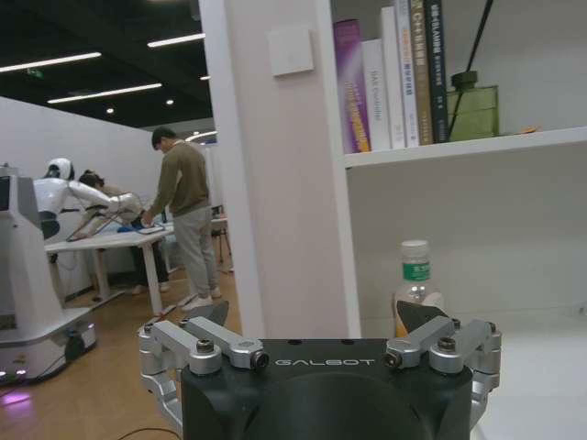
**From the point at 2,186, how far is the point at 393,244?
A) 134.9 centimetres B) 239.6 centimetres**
B)

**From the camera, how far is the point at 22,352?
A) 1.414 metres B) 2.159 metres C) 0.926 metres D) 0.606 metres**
B)

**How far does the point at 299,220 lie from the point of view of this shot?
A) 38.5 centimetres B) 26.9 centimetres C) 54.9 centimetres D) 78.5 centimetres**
D)

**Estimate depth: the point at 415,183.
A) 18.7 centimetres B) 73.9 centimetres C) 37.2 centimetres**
B)

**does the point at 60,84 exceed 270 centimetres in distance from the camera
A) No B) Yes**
B)

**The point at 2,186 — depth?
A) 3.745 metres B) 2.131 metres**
B)

